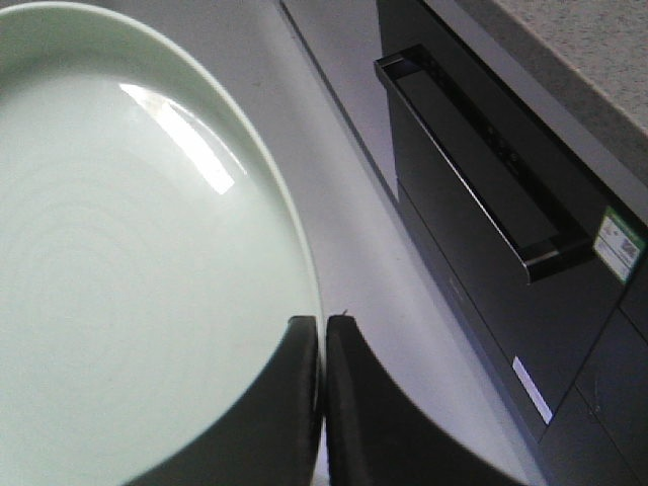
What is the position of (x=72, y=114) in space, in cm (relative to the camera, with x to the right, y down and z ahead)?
(-8.3, -3.8, 16.7)

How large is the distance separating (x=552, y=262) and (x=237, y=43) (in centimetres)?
165.9

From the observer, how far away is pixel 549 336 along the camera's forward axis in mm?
629

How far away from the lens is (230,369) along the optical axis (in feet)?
0.51

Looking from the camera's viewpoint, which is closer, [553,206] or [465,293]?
[553,206]

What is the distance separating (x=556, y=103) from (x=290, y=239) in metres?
0.35

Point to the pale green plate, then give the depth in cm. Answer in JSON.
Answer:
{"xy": [133, 263], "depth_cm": 16.4}

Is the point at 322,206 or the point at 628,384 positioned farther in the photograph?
the point at 322,206

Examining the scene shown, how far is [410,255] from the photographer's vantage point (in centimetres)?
128.0

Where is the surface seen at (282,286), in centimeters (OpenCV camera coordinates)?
(-1.2, 1.7, 15.0)

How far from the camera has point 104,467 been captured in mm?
157

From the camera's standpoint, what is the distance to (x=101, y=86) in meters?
0.17

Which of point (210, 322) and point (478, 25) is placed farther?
point (478, 25)

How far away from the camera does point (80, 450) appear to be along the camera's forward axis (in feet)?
0.53

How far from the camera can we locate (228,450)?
0.07m

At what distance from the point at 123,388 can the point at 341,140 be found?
1.47 meters

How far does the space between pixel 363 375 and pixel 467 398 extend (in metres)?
1.08

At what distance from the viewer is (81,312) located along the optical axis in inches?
6.59
